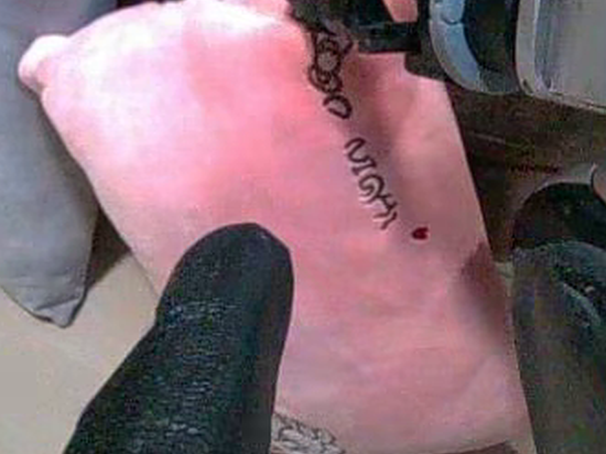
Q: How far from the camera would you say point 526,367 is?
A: 9.6 cm.
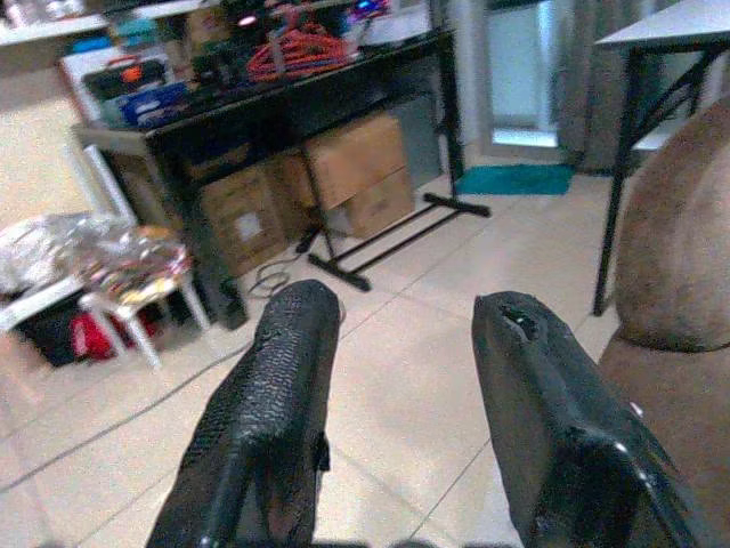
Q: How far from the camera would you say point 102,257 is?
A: 123.8 cm.
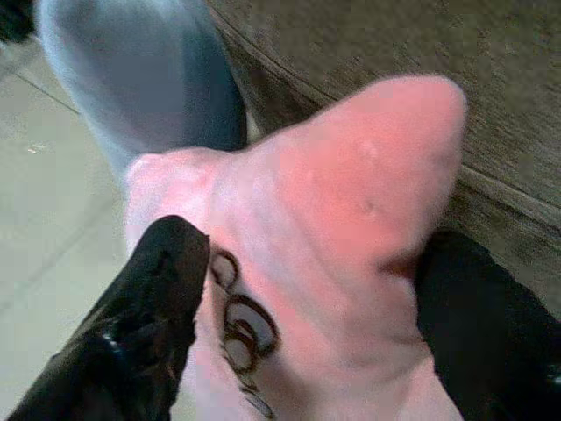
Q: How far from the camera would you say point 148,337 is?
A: 6.2 cm.
